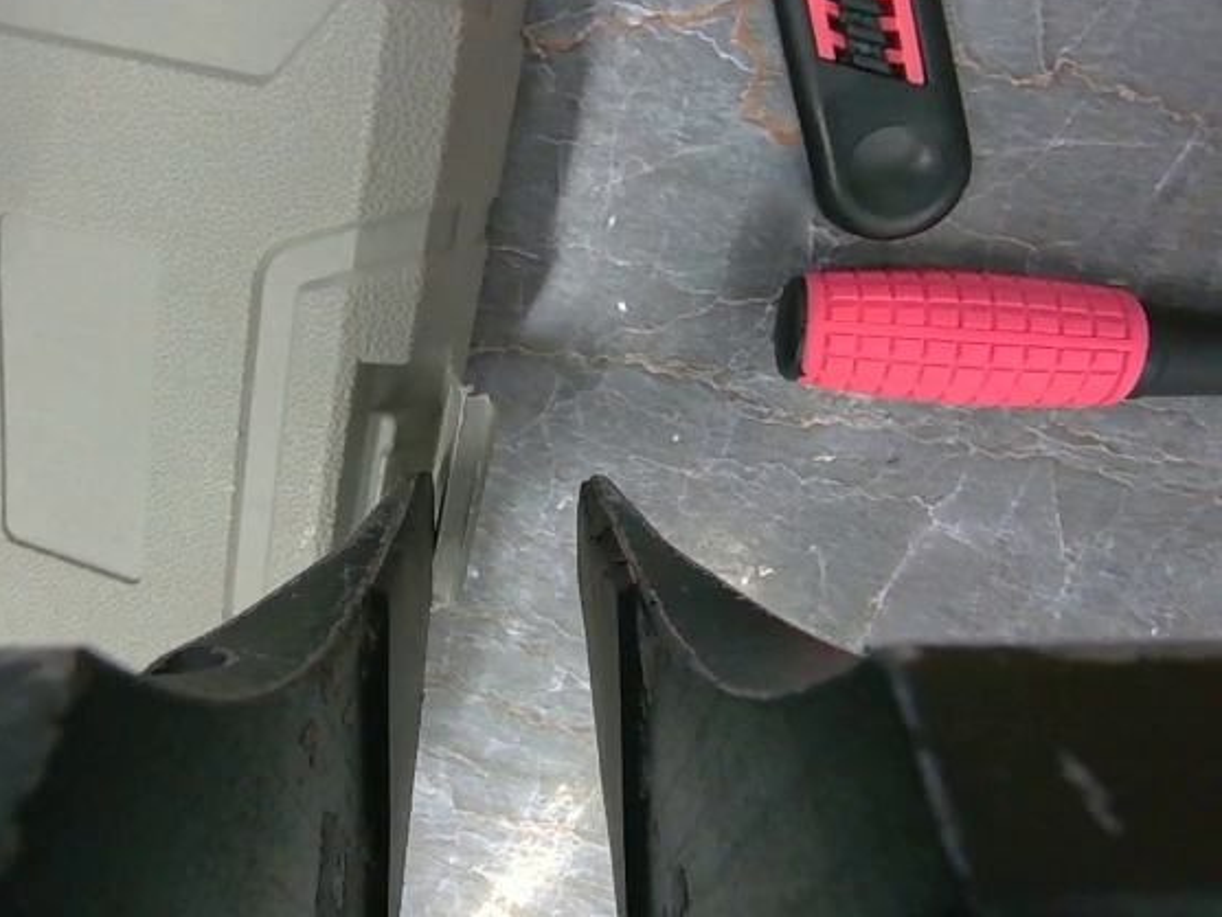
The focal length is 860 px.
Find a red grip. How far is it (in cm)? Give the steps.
Position in the image: (894, 334)
Endpoints: (807, 333), (1149, 345)
Apparent size = √((1149 - 807)² + (345 - 333)²) = 342 px
Physical size ≈ 5.2 cm
Distance from the camera = focal length × physical size / apparent size = 860 × 5.2 / 342 = 13.1 cm
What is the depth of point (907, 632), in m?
0.175
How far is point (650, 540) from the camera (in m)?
0.112
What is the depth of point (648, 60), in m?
0.158
